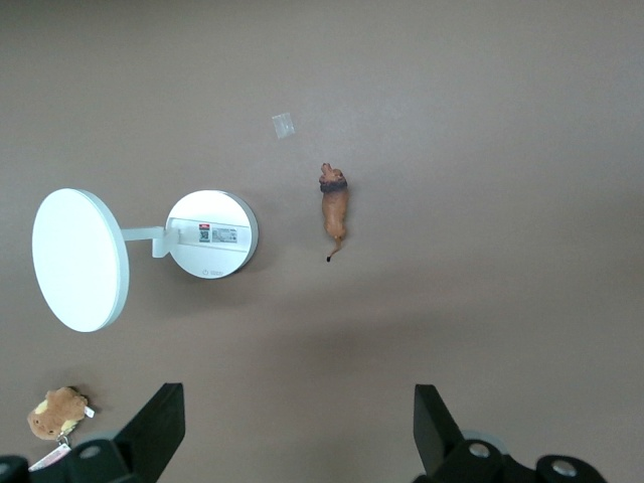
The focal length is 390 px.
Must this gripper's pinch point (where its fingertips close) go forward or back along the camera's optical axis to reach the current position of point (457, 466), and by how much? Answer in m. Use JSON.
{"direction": "back", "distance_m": 0.066}

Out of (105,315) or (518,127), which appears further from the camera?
(518,127)

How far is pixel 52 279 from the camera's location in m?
0.331

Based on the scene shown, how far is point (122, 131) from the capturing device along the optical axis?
21.39 inches

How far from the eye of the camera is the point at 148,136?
54.1 centimetres

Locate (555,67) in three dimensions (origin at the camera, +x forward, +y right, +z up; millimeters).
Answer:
(492, 294, 227)

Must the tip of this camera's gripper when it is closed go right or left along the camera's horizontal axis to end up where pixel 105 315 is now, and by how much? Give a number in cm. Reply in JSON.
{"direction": "left", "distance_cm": 16.1}

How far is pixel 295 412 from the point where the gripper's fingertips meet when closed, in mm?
451

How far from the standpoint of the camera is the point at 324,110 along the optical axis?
1.705ft

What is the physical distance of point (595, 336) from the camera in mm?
530

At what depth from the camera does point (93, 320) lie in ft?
1.013

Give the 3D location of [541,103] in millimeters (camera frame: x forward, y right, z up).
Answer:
(498, 279, 184)

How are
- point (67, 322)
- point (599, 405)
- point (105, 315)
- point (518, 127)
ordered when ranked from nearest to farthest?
point (105, 315)
point (67, 322)
point (518, 127)
point (599, 405)

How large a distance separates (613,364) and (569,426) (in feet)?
0.348

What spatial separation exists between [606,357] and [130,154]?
2.362 feet

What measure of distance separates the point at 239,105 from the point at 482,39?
327 mm

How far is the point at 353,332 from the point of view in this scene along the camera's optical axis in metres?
0.554

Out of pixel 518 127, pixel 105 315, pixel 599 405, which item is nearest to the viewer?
pixel 105 315

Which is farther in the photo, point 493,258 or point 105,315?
point 493,258

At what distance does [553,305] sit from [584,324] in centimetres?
4.9

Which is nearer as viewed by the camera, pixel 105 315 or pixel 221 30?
pixel 105 315

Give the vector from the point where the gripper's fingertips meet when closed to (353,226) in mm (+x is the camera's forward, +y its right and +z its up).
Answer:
(372, 49, 88)

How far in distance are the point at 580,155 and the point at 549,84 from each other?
10.0 centimetres

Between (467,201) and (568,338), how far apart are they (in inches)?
9.31

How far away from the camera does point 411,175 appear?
0.522m

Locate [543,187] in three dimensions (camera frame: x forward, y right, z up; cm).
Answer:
(51.1, 28.9, 7.7)

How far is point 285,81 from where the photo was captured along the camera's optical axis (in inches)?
20.43
